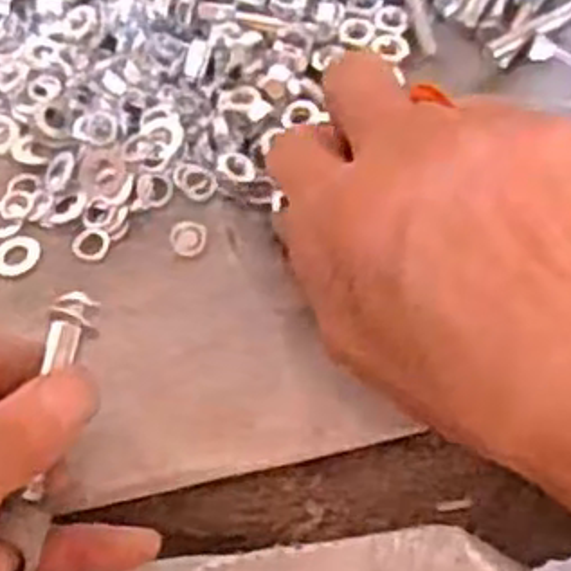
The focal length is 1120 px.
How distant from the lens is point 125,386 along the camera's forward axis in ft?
1.05

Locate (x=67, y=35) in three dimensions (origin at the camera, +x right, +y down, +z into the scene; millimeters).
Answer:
(-76, -87, 388)

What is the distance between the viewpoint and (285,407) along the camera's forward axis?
0.32 meters

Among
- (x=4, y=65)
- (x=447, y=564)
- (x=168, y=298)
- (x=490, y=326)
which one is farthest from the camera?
(x=4, y=65)

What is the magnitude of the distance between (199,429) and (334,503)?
0.04 meters

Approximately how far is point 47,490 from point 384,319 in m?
0.10

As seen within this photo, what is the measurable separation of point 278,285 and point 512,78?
0.386 ft

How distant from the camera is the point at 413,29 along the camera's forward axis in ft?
1.31

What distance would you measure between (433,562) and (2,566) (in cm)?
11.8

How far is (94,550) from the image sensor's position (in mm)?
284

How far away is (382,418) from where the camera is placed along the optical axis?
32.2 centimetres

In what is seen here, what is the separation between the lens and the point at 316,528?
0.32 metres

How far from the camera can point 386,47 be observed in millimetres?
396

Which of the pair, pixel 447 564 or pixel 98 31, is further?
pixel 98 31

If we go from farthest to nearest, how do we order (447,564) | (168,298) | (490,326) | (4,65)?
(4,65)
(168,298)
(447,564)
(490,326)

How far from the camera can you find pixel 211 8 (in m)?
0.39

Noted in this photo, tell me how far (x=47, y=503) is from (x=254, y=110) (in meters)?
0.15

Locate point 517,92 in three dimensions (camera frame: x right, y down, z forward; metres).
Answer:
(0.079, -0.066, 0.388)

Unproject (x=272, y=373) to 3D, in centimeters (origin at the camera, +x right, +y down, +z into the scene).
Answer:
(-0.4, 2.6, 32.7)

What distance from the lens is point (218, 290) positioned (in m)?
0.34

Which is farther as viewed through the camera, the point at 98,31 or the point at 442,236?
the point at 98,31

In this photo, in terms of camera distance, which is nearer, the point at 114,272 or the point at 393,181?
the point at 393,181
